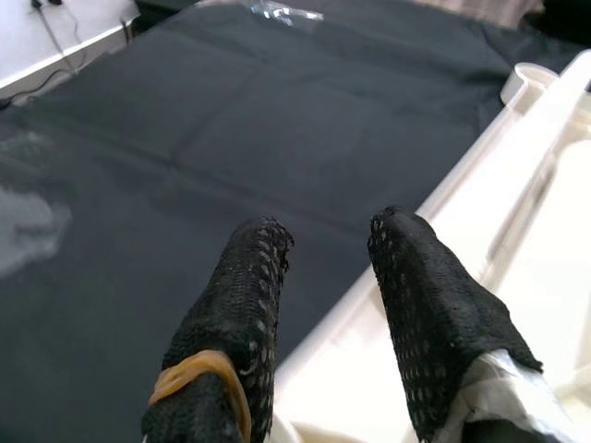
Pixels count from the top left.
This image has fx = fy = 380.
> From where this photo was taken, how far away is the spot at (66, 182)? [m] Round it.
0.25 m
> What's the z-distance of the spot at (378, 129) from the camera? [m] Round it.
0.34 m
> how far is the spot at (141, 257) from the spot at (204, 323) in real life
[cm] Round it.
17 cm
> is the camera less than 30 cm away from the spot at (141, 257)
yes
